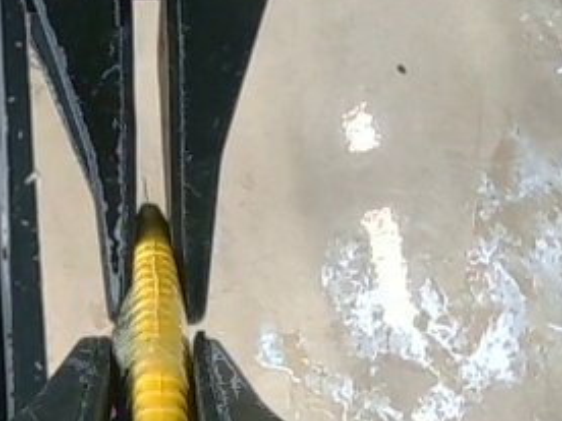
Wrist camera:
Comparing how far the point at (208,371) and the point at (526,64) are from the camera, the nearer is the point at (208,371).
As the crow flies, the point at (208,371) to the point at (481,84) is 28 cm.
Comparing the point at (227,51) and the point at (530,66), the smaller distance from the camera belongs to the point at (227,51).
In camera coordinates, the point at (481,84) has a depth of 37 cm.
The point at (475,361) appears at a camera distance of 34 cm.
Relative to the camera, the point at (381,249) sits at a depth of 37 cm.
distance from the point at (227,51) to the point at (475,361) is roughly 23 cm
